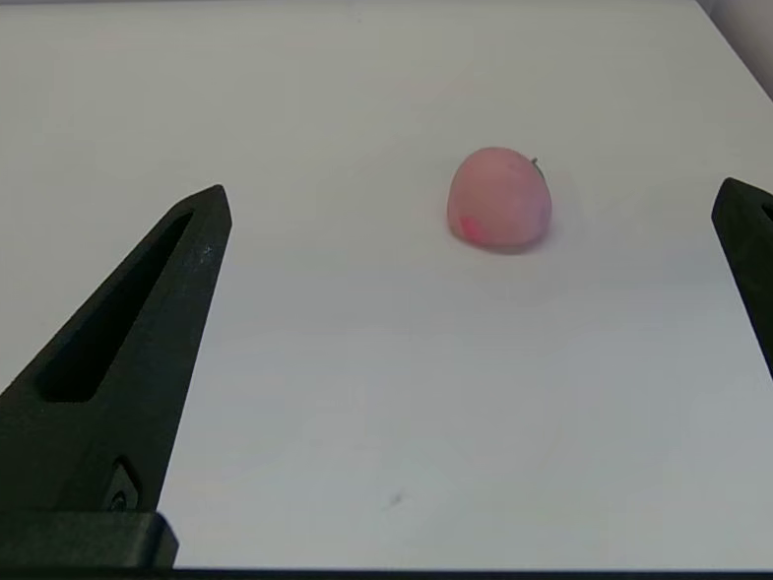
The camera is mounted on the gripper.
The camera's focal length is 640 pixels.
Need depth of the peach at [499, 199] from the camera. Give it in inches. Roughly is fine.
15 inches from the camera.

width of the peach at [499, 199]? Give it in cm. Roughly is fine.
It's about 6 centimeters across.

